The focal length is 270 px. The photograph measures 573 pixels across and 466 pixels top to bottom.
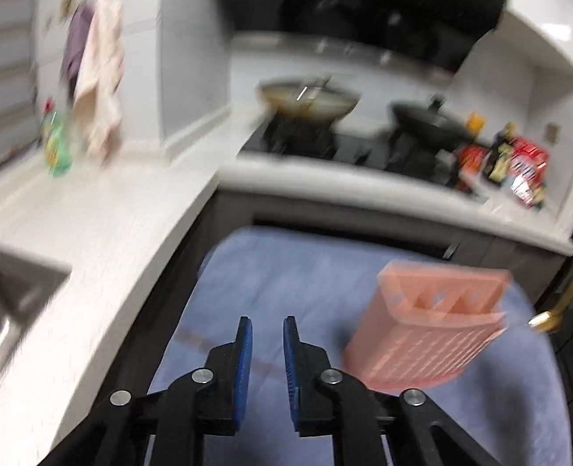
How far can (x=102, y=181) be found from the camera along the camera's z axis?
1.709 feet

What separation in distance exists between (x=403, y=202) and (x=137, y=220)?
1.856 feet

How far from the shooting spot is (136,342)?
0.321 metres

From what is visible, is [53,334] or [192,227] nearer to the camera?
[53,334]

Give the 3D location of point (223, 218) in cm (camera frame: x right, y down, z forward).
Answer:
(-16.2, -3.7, 68.6)

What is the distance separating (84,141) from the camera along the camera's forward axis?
22.06 inches

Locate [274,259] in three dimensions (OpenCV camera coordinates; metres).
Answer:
(-0.020, 0.044, 0.449)

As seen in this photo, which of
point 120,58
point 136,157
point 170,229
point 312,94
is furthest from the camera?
point 312,94

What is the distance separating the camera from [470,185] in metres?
0.756

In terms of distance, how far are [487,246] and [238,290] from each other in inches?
28.95

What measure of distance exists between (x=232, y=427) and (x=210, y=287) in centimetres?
33.9

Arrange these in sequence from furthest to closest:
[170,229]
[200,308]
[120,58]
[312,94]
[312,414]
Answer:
[312,94] → [120,58] → [170,229] → [200,308] → [312,414]

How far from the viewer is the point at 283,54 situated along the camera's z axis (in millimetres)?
917

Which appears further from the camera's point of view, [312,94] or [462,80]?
[462,80]

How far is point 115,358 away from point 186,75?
68.9cm

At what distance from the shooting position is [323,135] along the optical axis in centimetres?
84.5

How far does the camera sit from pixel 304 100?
2.129ft

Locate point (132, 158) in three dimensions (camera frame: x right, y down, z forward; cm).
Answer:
(-38.2, -19.5, 58.6)

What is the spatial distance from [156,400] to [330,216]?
61.9 centimetres

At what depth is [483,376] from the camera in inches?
11.27

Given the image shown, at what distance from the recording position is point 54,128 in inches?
19.71

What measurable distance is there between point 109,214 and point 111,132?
296 millimetres
